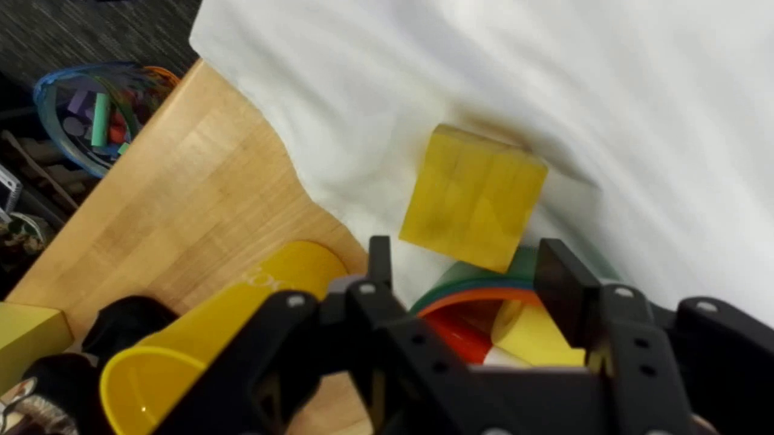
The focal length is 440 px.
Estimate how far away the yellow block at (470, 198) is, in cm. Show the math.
Actual span: about 4.9 cm
Edge pixels: (417, 181), (529, 217)
Span in the image = sqrt((529 - 417)^2 + (217 - 181)^2) = 118 px
Depth = focal length * actual span / span in the image = 440 * 4.9 / 118 = 18.3 cm
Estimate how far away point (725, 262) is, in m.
0.21
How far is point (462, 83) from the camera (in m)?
0.22
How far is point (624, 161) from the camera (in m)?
0.21
